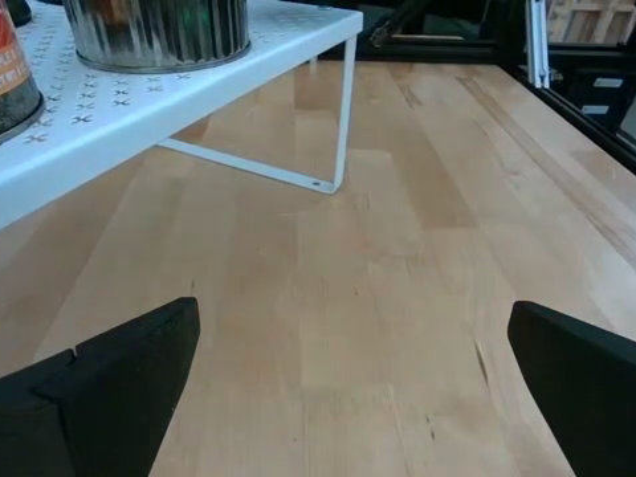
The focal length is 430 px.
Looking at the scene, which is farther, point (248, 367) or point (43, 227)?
point (43, 227)

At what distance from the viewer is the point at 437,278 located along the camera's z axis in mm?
297

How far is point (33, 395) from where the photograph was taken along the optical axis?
59mm

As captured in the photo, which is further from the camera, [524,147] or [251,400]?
[524,147]

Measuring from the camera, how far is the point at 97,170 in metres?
0.128

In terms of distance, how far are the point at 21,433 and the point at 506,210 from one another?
381 mm

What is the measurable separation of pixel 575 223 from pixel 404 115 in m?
0.243

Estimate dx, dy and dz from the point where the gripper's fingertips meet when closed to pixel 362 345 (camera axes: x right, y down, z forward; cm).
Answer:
(1.7, 4.2, 13.9)

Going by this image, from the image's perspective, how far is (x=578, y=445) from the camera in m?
0.082

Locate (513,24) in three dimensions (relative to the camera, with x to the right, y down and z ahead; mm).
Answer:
(326, -357, 716)

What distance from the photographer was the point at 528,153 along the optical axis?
0.468 m

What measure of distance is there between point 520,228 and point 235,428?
271 millimetres

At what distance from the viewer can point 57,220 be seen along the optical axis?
0.325 meters

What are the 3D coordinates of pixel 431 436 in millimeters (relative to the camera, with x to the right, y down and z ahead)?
(55, 96, 207)

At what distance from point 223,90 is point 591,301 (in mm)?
270

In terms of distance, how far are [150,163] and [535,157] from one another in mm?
396

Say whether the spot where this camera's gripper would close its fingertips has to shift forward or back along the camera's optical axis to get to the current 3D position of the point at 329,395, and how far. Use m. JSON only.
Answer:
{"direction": "forward", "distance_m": 0.112}

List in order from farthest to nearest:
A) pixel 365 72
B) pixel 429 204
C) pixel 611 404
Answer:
1. pixel 365 72
2. pixel 429 204
3. pixel 611 404

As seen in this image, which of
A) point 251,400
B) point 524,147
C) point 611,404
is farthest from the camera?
point 524,147

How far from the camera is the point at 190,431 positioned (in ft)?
0.662

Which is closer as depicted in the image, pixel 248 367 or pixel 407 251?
pixel 248 367

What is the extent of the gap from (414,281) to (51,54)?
0.785ft

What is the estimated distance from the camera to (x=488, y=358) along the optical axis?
0.246 metres

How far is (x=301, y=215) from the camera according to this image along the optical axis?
13.78 inches

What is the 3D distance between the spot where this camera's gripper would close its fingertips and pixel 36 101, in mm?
116

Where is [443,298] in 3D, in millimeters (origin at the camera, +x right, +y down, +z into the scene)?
(82, 40, 282)

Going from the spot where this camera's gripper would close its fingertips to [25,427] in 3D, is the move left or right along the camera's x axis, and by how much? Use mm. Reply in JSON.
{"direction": "left", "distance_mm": 45}
